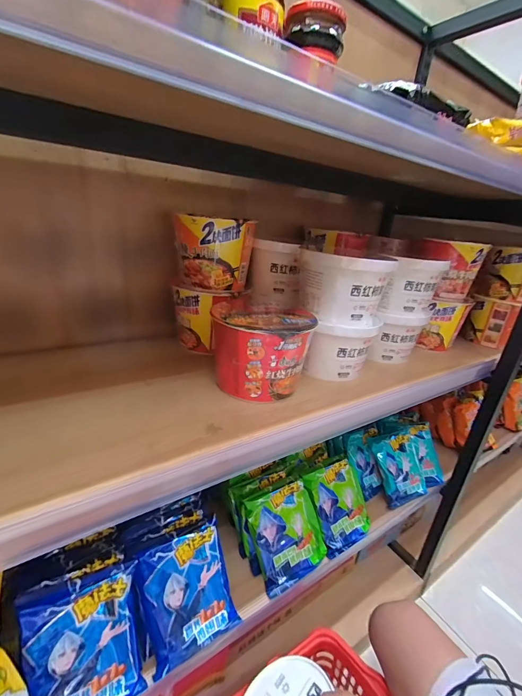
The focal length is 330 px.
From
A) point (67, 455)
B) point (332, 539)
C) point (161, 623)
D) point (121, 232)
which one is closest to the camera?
point (67, 455)

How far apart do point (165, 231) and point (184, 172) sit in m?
0.102

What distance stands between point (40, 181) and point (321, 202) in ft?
1.694

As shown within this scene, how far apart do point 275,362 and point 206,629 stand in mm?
377

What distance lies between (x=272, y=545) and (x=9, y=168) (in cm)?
67.8

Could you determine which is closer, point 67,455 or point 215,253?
point 67,455

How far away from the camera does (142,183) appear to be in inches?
20.39

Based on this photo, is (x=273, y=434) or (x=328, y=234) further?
(x=328, y=234)

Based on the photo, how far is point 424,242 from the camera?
25.36 inches

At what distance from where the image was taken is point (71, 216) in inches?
19.19

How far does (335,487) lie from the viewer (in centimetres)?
63.6

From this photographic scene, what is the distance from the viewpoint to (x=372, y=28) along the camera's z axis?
62.2 centimetres

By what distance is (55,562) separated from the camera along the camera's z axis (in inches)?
16.68

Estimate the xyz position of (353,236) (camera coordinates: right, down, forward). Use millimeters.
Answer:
(180, -218, 638)

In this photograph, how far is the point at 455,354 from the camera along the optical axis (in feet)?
2.274

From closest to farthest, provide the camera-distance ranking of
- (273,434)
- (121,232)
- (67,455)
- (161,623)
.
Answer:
(67,455) < (273,434) < (161,623) < (121,232)

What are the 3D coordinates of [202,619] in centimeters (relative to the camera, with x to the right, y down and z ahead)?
(-7.9, 37.0, 44.7)

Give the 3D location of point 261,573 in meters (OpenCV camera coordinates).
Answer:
(0.000, 0.374, 0.544)

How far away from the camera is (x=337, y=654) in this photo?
61.2 cm

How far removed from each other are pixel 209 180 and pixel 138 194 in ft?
0.421

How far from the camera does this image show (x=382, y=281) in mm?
470

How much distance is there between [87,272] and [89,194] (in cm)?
11.8
